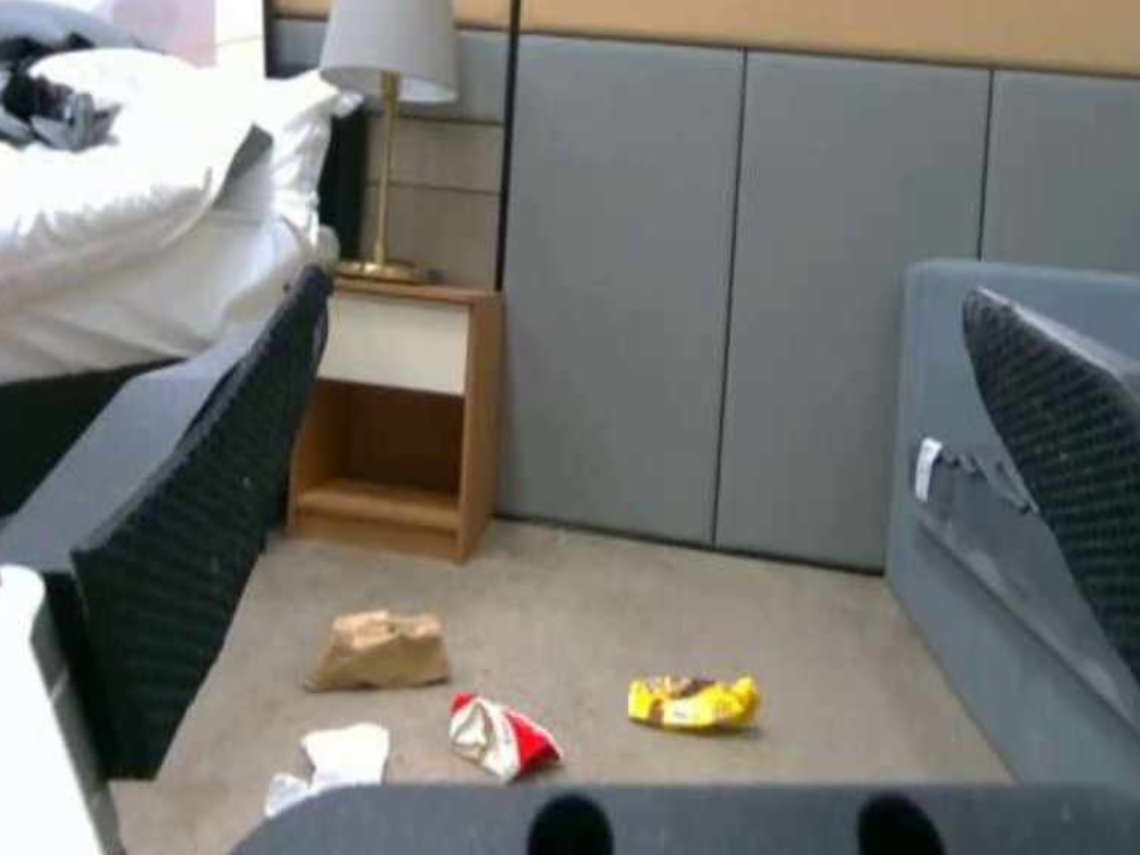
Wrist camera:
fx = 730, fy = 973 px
Operator: The red-and-white wrapper near 489,735 length? Use a full sentence.
Robot: Based on the photo, the length of the red-and-white wrapper near 489,735 is estimated at 5.3 in.
Operator: How far is it from the yellow snack wrapper near 665,701 over to the red-and-white wrapper near 489,735? Use a full sentence.
Robot: The yellow snack wrapper near 665,701 and the red-and-white wrapper near 489,735 are 10.8 in apart.
